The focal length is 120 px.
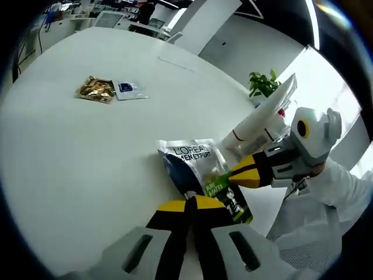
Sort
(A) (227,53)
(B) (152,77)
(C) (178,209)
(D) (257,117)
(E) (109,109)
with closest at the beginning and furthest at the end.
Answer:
1. (C) (178,209)
2. (E) (109,109)
3. (D) (257,117)
4. (B) (152,77)
5. (A) (227,53)

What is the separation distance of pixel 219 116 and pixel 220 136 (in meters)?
0.086

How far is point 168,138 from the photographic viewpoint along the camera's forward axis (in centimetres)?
16.9

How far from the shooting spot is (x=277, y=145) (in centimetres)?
17.0

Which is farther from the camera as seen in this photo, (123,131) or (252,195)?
(252,195)

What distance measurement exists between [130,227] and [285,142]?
243mm

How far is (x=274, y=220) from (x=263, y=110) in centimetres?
24.4

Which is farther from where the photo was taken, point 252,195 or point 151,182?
point 252,195

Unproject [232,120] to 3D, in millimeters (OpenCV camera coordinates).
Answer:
(131, -57, 349)

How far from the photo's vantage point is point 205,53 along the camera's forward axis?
9.769 ft

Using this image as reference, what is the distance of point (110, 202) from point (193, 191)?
0.086m

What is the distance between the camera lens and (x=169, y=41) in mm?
1400

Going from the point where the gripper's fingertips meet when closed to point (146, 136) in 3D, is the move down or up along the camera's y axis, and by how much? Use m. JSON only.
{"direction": "up", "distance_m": 0.054}

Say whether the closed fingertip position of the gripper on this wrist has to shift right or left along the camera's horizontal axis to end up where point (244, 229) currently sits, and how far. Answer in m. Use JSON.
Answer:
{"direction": "right", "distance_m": 0.033}

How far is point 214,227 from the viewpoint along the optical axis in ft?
0.185

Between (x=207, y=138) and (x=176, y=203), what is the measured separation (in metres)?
0.144

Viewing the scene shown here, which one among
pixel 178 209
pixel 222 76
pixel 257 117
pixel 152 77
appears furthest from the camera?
pixel 222 76

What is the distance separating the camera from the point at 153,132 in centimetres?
16.1

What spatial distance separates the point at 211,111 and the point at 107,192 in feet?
0.911

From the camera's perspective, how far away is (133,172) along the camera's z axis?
11.4 cm

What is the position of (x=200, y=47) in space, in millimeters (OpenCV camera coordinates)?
(292, -2241, 2387)

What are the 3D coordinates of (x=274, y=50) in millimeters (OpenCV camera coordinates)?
(1872, -1952, 1660)

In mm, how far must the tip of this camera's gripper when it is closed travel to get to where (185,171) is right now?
18

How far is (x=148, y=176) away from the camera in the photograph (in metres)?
0.122

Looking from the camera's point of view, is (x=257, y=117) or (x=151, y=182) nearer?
(x=151, y=182)

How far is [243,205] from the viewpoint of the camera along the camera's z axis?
15.5 centimetres

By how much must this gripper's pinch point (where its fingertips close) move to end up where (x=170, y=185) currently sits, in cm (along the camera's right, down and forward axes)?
(-1.8, 0.1, 0.5)
